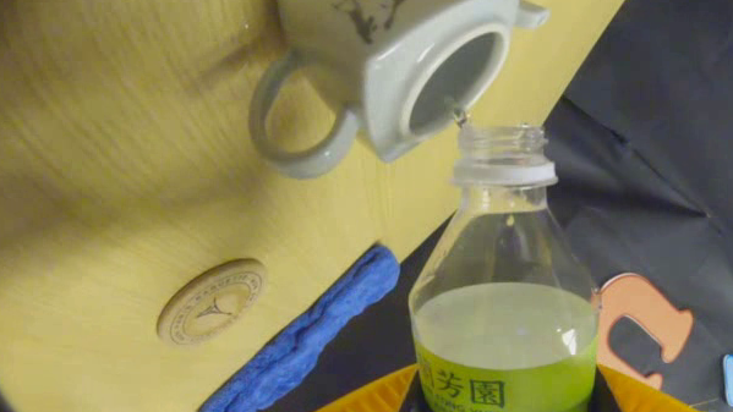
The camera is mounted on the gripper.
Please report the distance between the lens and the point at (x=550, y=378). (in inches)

3.3 inches from the camera.

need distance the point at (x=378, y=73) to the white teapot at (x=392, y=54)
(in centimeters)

About 0.5 centimeters.

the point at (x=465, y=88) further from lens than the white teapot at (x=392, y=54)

Yes.

